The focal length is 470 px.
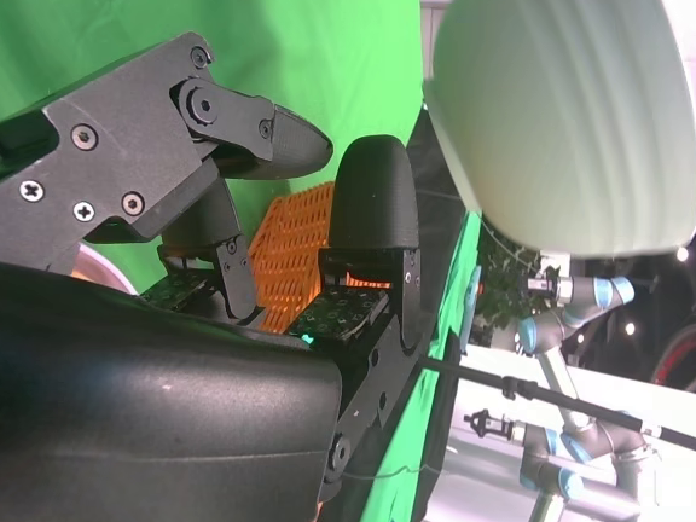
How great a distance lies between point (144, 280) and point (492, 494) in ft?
6.16

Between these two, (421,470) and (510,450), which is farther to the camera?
(510,450)

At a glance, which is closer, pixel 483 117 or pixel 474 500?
pixel 483 117

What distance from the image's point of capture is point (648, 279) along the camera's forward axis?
5310mm

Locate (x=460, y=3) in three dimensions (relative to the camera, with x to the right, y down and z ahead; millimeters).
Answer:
(58, -133, 238)

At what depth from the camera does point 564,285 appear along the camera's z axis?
4.104ft

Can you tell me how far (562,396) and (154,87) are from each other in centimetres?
92.0

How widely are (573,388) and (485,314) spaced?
3058mm

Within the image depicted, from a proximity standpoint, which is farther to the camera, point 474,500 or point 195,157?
point 474,500

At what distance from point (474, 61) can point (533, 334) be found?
1.53m

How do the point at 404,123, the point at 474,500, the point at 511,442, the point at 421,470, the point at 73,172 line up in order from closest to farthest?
1. the point at 73,172
2. the point at 404,123
3. the point at 421,470
4. the point at 511,442
5. the point at 474,500

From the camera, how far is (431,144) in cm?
125.4

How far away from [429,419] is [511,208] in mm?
987

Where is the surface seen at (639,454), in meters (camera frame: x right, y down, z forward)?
(0.969, 0.644, 1.550)

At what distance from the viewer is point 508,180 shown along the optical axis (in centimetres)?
25.9

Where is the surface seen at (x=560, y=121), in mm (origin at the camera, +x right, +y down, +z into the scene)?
(102, -68, 224)

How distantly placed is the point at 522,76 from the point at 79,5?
205 mm

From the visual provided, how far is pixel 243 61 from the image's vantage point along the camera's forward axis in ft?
1.10

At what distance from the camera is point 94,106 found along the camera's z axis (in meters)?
0.07

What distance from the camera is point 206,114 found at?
0.283 ft

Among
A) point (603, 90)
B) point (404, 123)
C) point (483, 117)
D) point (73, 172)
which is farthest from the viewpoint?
point (404, 123)

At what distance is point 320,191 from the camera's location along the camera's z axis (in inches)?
15.45

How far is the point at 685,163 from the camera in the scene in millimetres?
219
